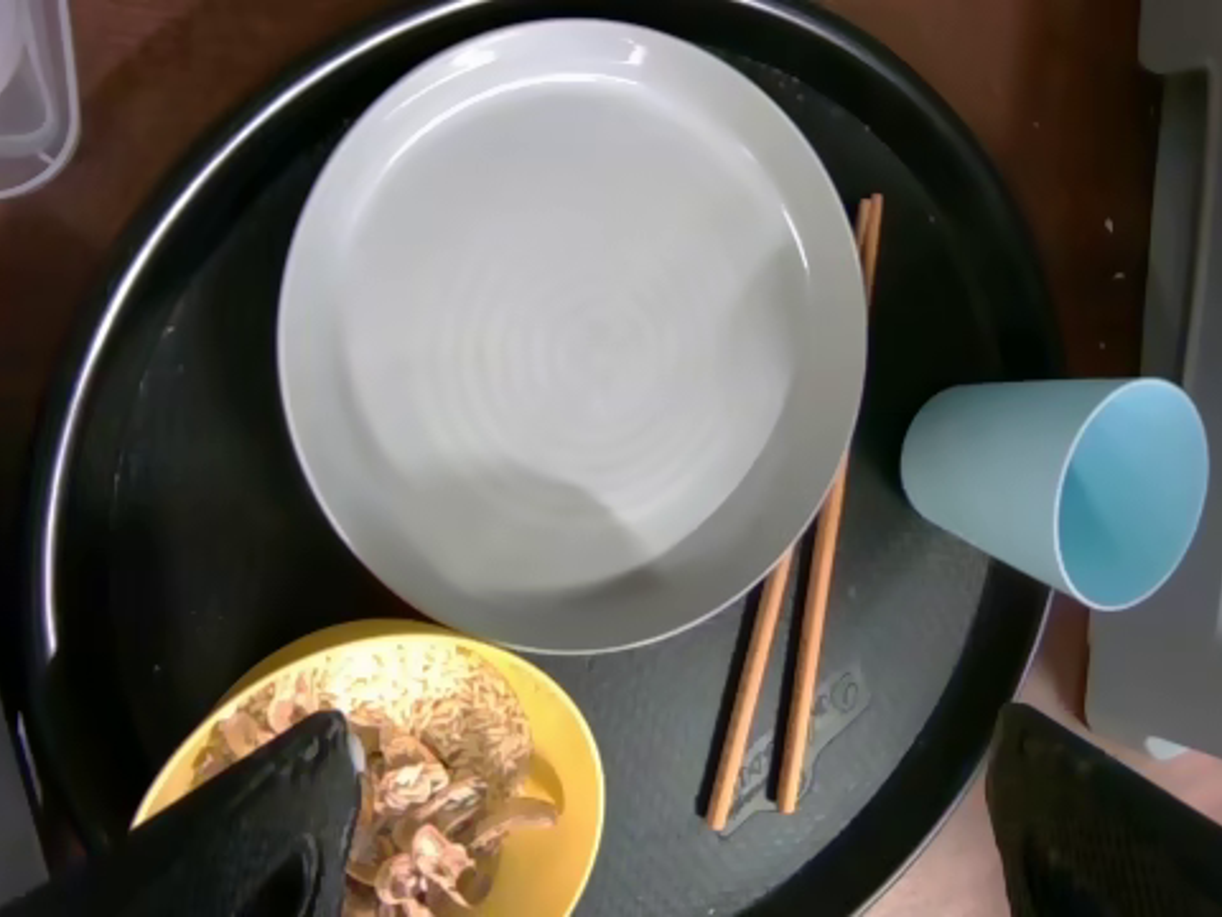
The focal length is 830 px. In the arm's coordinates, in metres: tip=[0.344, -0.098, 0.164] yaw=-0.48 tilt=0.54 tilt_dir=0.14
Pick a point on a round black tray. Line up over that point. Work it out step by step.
Round black tray: at (146, 510)
Where the gripper would land: (424, 491)
Offset right in the image ≈ -0.072 m
Offset up in the image ≈ -0.001 m
Image right, in the arm's axes = (cos(yaw), sin(yaw)) = (cos(-0.48), sin(-0.48)) = (0.887, -0.462)
Image up, in the arm's axes = (-sin(yaw), cos(yaw)) = (0.462, 0.887)
Move = offset right · image right + offset up · image up = -0.072 · (0.887, -0.462) + (-0.001) · (0.462, 0.887) = (-0.064, 0.032) m
Goal = tip + move = (0.344, -0.098) + (-0.064, 0.032) = (0.280, -0.066) m
Distance to move = √((-0.064)² + 0.032²) = 0.072 m
Lined up before moving (within 0.02 m)? 0.072 ≥ 0.02, so no
